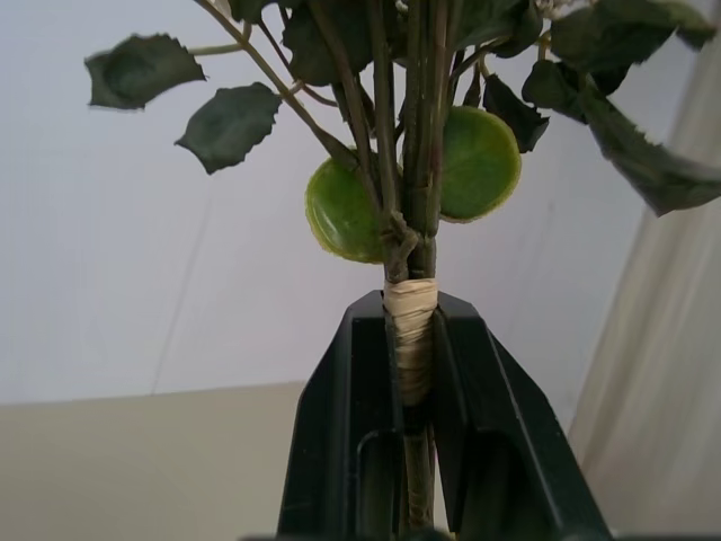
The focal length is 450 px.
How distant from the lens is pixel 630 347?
3.309ft

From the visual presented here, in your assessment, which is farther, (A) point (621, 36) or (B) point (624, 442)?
(B) point (624, 442)

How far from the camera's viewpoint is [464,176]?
89mm

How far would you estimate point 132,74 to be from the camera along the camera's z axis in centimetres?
9.6

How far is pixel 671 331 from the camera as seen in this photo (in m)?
0.941

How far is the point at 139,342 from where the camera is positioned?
56.5 cm

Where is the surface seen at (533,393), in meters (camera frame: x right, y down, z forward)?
(0.025, 0.018, 0.066)

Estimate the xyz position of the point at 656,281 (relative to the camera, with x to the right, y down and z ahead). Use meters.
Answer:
(0.652, 0.018, 0.975)

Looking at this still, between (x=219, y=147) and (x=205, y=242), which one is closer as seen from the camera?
(x=219, y=147)

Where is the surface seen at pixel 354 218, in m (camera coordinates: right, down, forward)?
(-0.001, -0.011, 0.090)

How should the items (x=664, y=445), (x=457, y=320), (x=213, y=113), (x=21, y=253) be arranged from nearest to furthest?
(x=457, y=320), (x=213, y=113), (x=21, y=253), (x=664, y=445)

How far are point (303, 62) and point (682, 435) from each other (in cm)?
114.7

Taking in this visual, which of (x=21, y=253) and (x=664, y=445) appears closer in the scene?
(x=21, y=253)

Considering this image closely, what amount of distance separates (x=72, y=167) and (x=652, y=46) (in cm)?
51.0

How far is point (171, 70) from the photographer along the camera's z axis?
9.6cm

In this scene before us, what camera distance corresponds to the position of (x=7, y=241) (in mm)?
428

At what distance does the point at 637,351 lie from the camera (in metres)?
0.998

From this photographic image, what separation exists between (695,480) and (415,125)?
115.3 cm

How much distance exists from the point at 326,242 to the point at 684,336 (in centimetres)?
108.3

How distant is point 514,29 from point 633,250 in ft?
3.640

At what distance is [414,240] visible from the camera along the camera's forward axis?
8.3cm

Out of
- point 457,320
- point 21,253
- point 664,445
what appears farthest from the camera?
point 664,445

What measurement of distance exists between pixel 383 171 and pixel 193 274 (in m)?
0.559
